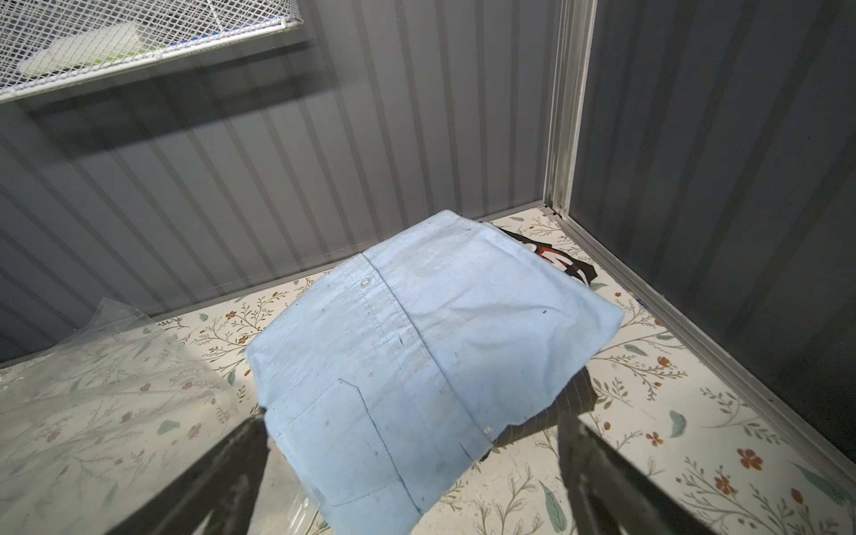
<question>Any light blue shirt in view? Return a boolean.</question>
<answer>True</answer>
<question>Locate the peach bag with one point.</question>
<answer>I can't tell, because I don't see any peach bag.</answer>
